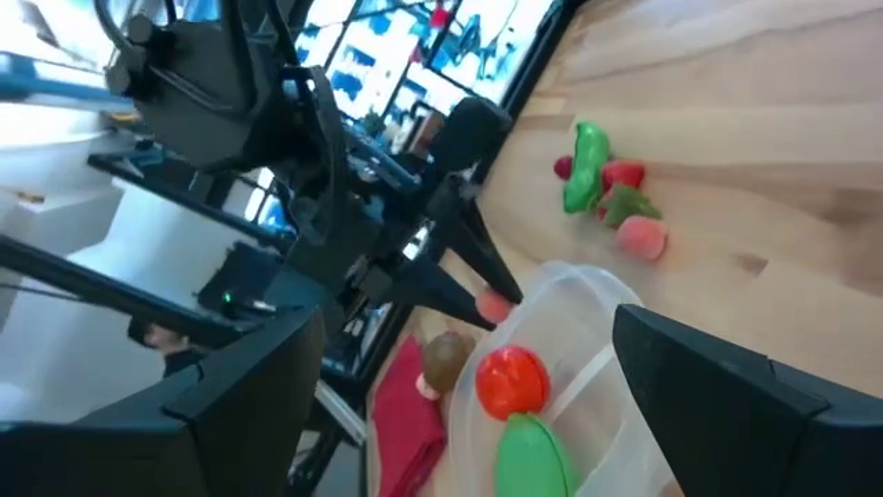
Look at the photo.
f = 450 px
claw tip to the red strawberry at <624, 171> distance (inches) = 11
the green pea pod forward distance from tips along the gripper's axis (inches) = 12
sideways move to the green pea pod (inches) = 5 to the right
